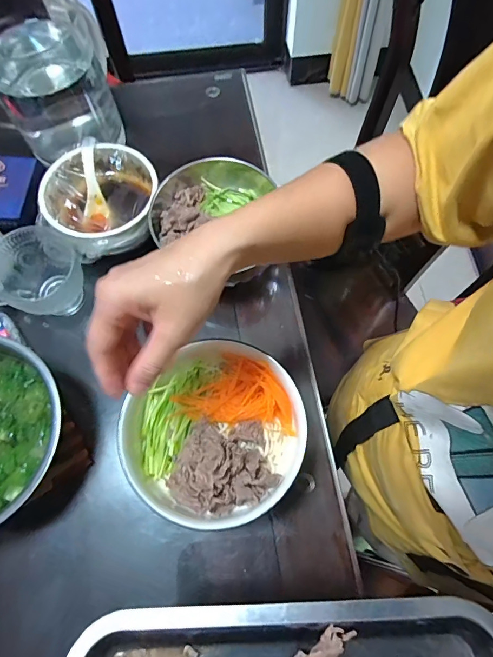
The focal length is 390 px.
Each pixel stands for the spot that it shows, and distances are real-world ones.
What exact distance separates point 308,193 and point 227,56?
2.087 metres

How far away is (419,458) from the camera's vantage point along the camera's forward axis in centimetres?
34.9

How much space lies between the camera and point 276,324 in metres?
0.556

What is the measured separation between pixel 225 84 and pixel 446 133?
1.811ft

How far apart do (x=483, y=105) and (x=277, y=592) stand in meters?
0.476

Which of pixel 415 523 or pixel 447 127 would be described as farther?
pixel 415 523

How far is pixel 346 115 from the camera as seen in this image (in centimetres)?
194.6

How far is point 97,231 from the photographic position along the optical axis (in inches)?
20.83

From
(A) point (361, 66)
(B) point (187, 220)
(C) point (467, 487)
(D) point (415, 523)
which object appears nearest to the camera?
(C) point (467, 487)

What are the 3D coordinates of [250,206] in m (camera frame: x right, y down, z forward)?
(0.003, -0.084, 0.280)

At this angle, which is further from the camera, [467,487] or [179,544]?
[179,544]

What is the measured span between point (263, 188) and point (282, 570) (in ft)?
1.626

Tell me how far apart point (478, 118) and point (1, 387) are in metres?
0.525

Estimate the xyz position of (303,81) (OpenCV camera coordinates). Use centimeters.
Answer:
(28.1, -118.6, 198.1)

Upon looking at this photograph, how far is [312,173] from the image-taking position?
0.302 m

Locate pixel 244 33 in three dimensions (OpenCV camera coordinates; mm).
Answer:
(-5, -1524, 2167)

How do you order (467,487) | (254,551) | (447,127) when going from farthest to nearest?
(254,551) > (467,487) > (447,127)

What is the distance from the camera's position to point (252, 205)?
0.280 metres

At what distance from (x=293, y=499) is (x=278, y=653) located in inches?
8.22

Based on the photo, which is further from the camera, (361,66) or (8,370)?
(361,66)

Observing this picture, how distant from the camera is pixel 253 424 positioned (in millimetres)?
412

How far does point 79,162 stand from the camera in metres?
0.566

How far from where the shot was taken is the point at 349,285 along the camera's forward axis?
992 mm
